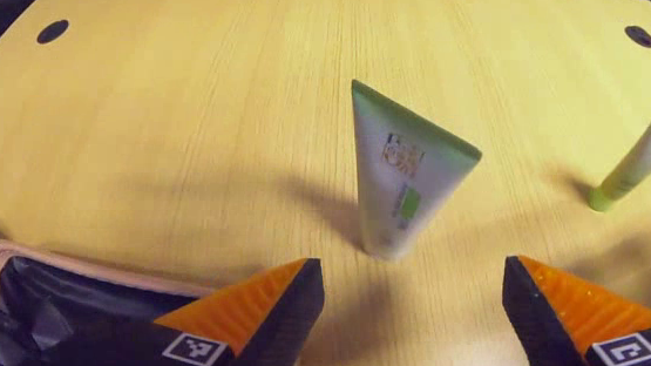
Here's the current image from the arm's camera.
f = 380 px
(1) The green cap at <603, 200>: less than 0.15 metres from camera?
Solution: No
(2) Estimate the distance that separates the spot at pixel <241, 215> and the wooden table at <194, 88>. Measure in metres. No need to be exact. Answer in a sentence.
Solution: That's roughly 0.16 metres.
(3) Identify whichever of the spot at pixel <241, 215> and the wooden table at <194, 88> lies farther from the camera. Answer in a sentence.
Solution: That would be the wooden table at <194, 88>.
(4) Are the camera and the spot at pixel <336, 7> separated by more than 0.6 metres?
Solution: No
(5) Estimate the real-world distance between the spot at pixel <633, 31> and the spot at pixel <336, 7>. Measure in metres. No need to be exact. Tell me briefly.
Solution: Just about 0.43 metres.
